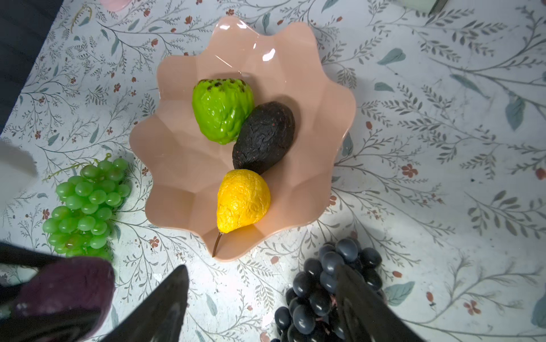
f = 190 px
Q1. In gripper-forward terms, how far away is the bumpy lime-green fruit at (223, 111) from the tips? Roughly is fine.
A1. 0.15 meters

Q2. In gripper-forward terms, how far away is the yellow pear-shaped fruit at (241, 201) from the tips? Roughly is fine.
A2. 0.09 meters

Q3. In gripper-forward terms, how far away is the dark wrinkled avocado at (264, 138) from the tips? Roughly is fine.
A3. 0.13 meters

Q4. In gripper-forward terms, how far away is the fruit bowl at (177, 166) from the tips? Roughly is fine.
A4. 0.16 meters

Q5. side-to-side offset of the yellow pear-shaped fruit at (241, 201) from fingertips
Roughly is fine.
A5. left 0.02 meters

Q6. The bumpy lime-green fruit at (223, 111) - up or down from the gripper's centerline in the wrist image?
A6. up

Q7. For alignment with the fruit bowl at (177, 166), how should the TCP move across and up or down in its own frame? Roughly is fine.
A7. left 0.11 meters, then down 0.02 meters

